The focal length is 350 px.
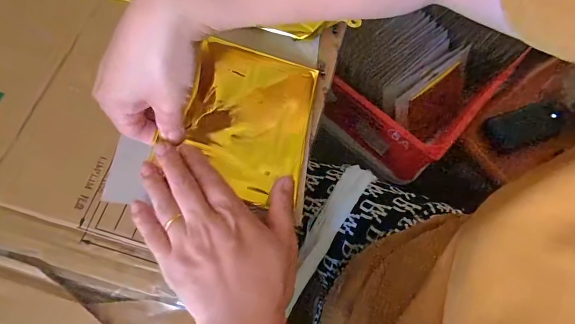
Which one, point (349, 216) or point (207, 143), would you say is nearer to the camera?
point (207, 143)

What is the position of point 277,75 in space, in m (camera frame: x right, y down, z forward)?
(-0.009, -0.080, 0.320)

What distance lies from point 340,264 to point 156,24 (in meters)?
0.38

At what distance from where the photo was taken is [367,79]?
67.4cm

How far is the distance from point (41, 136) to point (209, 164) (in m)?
0.15

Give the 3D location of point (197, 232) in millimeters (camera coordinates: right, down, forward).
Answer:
(-63, 50, 242)

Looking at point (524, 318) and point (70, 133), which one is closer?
point (524, 318)

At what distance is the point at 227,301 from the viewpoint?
219 mm

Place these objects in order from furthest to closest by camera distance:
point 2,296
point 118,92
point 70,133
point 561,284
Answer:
1. point 70,133
2. point 2,296
3. point 118,92
4. point 561,284

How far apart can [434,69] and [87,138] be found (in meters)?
0.59

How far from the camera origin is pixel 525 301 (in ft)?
0.55

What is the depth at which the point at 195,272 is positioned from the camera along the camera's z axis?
0.23 meters

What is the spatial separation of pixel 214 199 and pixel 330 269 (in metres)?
0.30

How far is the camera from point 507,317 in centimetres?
16.9

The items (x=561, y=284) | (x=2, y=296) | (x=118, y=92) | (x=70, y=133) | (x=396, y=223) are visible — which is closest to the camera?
(x=561, y=284)

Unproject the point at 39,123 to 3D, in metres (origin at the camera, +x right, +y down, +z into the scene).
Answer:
(-0.217, -0.034, 0.303)

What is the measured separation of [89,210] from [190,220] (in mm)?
98

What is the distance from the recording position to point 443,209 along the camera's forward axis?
1.593 feet

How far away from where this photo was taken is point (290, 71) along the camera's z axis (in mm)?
325

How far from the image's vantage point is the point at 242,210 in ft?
0.83

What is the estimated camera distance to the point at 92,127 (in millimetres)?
303

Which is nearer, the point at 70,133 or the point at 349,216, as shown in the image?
the point at 70,133
